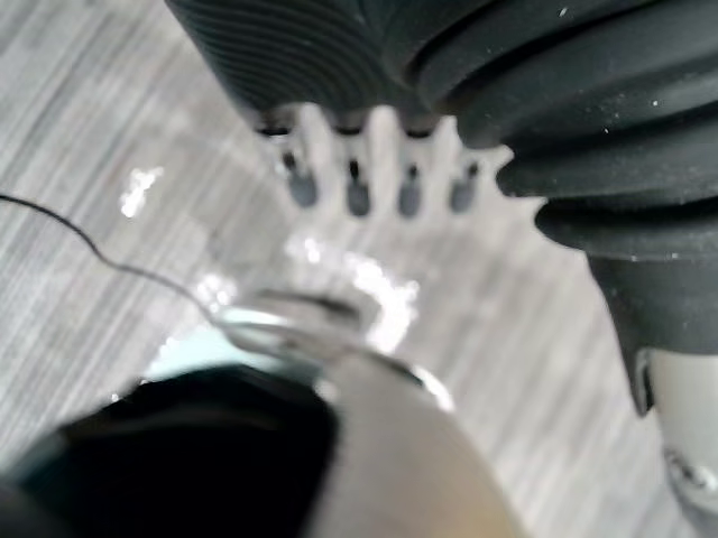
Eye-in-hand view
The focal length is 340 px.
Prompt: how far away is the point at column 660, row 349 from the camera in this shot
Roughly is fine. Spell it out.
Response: nine centimetres

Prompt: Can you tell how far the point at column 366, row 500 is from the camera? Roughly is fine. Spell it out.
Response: eleven centimetres

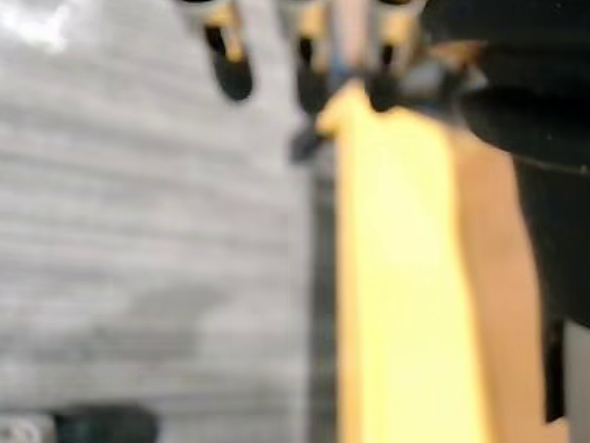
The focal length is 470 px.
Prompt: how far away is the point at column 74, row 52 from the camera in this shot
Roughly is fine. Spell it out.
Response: sixty-four centimetres

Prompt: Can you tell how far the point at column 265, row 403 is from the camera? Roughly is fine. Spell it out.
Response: sixty centimetres

